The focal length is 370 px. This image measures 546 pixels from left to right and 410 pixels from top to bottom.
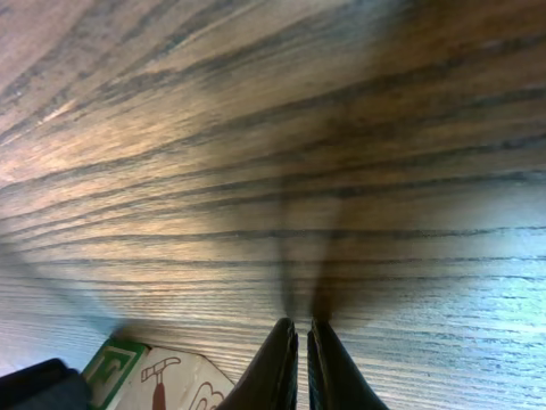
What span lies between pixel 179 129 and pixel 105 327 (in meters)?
0.13

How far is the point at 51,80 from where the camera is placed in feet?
0.23

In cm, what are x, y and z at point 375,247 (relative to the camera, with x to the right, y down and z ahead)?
(1.9, 0.8, 6.8)

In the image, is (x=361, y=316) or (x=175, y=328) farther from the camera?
(x=175, y=328)

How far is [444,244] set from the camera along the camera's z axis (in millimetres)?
61

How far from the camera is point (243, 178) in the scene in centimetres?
6.8

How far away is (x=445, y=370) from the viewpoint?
8.9 centimetres

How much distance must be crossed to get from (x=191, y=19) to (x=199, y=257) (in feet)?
0.19

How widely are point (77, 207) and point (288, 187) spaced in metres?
0.06

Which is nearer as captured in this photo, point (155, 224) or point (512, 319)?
point (512, 319)

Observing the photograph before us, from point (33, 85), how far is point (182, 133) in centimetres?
3.1

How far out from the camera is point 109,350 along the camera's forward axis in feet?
0.56

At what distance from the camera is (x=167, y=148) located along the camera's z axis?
70 mm

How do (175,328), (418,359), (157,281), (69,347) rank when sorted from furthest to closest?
(69,347) → (175,328) → (157,281) → (418,359)

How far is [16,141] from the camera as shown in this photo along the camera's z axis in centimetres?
8.8

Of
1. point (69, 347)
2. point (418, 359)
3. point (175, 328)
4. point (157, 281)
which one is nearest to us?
point (418, 359)

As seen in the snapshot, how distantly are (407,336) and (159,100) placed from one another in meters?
0.07

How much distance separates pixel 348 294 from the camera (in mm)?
81

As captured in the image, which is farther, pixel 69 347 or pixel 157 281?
pixel 69 347

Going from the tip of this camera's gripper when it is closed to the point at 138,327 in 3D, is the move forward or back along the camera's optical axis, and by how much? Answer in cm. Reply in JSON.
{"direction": "forward", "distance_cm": 5.6}

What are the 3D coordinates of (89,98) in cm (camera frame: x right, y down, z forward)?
(-3.3, -1.9, 6.9)

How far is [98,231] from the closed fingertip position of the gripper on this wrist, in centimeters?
6.2

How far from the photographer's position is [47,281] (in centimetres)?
15.1

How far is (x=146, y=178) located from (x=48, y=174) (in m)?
0.03

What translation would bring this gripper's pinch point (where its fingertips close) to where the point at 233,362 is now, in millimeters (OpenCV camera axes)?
(-22, 25, 45)

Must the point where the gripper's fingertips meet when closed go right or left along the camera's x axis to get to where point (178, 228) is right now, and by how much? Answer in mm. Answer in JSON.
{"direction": "left", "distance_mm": 29}

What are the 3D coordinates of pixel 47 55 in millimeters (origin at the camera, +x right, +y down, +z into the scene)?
(-38, -25, 65)
